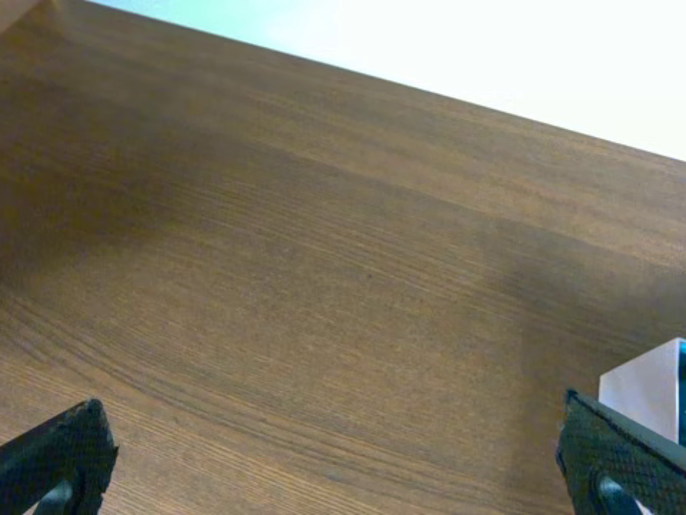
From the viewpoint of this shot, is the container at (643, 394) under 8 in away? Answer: No
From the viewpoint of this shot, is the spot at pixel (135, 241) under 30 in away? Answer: Yes
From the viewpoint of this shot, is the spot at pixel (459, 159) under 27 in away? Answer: Yes
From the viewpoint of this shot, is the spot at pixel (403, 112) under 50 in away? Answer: Yes
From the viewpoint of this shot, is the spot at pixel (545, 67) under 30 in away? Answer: Yes
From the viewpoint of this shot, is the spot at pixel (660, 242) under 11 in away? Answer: No
